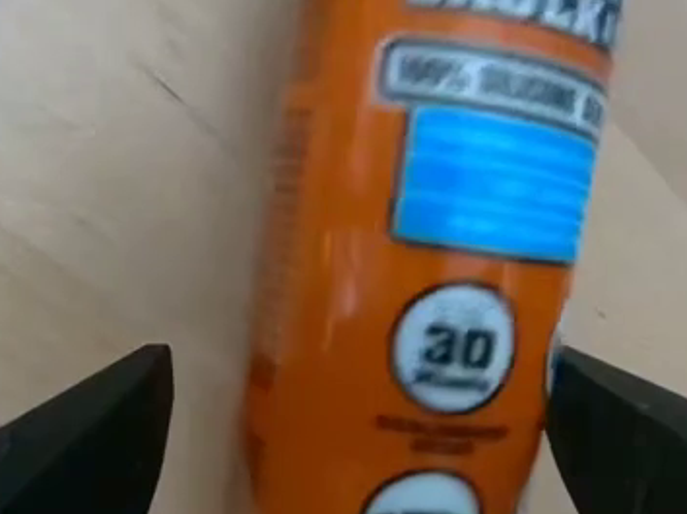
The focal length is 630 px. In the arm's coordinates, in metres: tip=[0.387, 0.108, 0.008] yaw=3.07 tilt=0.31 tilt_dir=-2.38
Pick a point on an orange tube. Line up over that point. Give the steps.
Orange tube: pixel (449, 94)
Going straight down, the gripper lands at: (373, 377)
Offset right in the image ≈ 0.000 m
Offset up in the image ≈ 0.044 m
Image right, in the arm's axes = (cos(yaw), sin(yaw)) = (cos(3.07), sin(3.07)) = (-0.997, 0.072)
Image up, in the arm's axes = (-sin(yaw), cos(yaw)) = (-0.072, -0.997)
Move = offset right · image right + offset up · image up = 0.000 · (-0.997, 0.072) + 0.044 · (-0.072, -0.997) = (-0.003, -0.044) m
New position = tip + move = (0.387, 0.108) + (-0.003, -0.044) = (0.384, 0.064) m
Length of the move = √((-0.003)² + (-0.044)²) = 0.044 m
Lined up before moving (within 0.02 m)? 0.044 ≥ 0.02, so no
